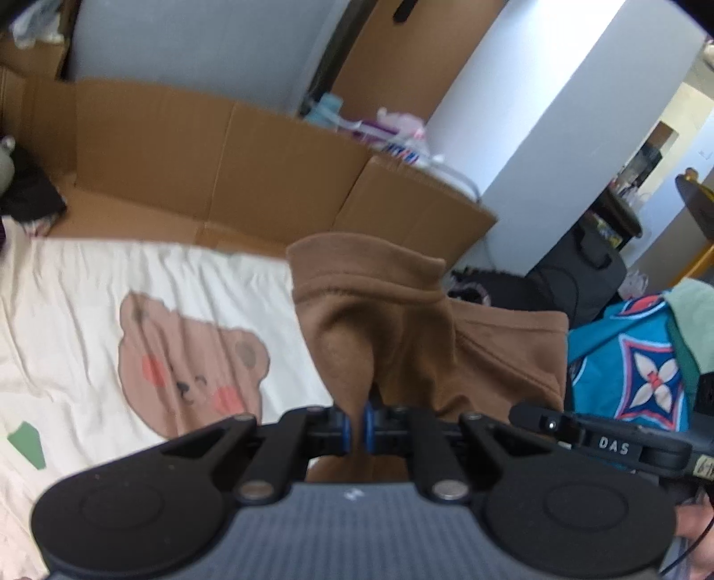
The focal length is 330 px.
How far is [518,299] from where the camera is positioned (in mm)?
545

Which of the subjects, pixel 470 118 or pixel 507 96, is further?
pixel 470 118

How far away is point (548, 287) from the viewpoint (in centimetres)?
88.3

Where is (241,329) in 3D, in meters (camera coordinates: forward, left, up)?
(0.405, 0.143, -0.027)

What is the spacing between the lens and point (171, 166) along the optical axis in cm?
46.7

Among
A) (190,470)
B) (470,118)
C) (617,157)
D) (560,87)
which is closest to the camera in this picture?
(190,470)

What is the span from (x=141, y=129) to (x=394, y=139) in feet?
1.42

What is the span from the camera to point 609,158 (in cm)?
42.1

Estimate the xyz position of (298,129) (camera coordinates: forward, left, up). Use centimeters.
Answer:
(42.9, 8.0, 26.2)

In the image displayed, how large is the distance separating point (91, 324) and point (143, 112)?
34.9 cm

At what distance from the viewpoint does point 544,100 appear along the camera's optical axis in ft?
1.29

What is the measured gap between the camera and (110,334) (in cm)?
31.9

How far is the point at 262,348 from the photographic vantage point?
404mm

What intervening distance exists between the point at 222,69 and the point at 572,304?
1094 mm

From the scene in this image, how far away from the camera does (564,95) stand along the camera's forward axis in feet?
1.19

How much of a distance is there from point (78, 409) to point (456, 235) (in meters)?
0.60

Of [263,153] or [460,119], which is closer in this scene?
[263,153]

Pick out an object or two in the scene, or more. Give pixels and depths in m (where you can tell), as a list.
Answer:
- brown fleece garment (379, 312)
- cardboard panels (179, 147): 0.444 m
- cream bear-print bedsheet (89, 312): 0.325 m
